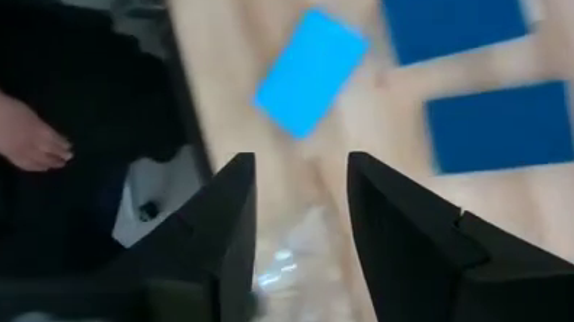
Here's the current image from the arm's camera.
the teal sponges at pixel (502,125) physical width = 2.5 inches
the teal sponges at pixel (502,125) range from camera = 14.8 inches
